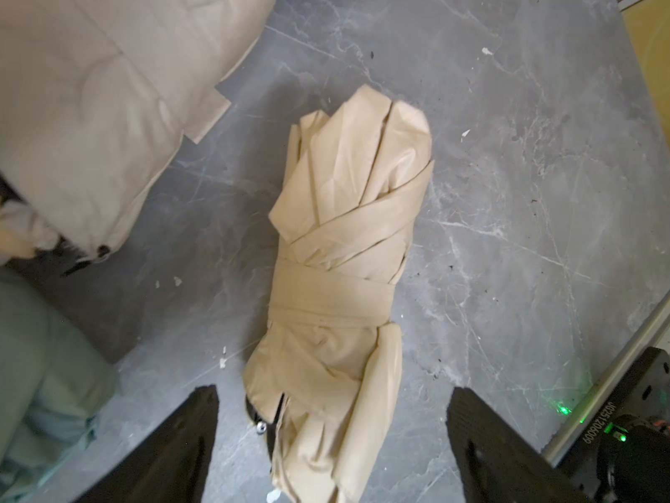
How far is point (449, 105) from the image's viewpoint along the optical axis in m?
0.210

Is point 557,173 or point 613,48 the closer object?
point 557,173

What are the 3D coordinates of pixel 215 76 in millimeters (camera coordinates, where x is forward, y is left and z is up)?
(130, 57, 78)

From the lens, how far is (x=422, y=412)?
201mm

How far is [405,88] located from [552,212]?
16.2 cm

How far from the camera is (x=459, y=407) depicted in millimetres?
89

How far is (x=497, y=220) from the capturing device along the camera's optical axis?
0.734 feet

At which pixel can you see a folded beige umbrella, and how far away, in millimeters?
[342, 270], 122 millimeters

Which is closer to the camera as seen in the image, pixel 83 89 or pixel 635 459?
pixel 83 89

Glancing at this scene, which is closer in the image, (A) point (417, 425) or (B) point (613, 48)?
(A) point (417, 425)

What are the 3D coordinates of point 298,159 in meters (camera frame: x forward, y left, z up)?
(0.131, 0.017, 0.041)

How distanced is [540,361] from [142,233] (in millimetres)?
302

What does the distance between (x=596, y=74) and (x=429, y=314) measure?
0.273m

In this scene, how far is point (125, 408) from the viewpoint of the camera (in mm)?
144

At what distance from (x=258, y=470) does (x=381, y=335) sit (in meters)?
0.112

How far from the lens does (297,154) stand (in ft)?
0.432

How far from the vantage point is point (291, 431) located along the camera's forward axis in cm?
12.6

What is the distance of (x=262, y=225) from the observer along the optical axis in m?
0.166
